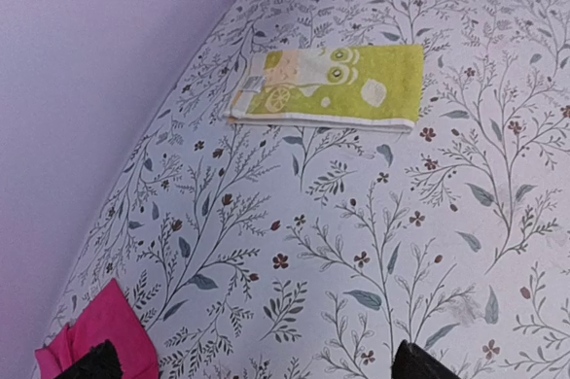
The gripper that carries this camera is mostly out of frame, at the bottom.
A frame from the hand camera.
up or down, end-effector frame, gripper line to the yellow-green terry towel at (361, 86), how far
Roughly is fine. Answer in a sentence. Answer: Move 52 mm up.
Along the approach direction, how far must the gripper still advance to reach the pink towel at (108, 319)? Roughly is fine. Tell me briefly. Answer: Still 216 mm.
How far left/right must the TCP travel to sit in line with the yellow-green terry towel at (361, 86)? Roughly is fine. Tell me briefly. Answer: Estimate: 116 mm right.
